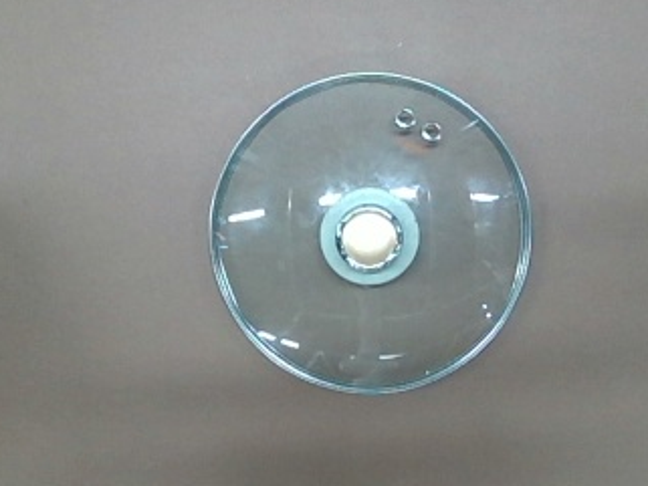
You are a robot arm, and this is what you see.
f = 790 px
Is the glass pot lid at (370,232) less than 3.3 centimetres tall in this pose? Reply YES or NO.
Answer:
NO.
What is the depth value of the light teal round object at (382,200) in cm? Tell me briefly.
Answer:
55.3 centimetres or so.
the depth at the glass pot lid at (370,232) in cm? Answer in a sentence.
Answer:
It's 54.0 centimetres away.
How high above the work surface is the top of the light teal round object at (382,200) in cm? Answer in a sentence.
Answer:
Its top is 3.4 centimetres up.
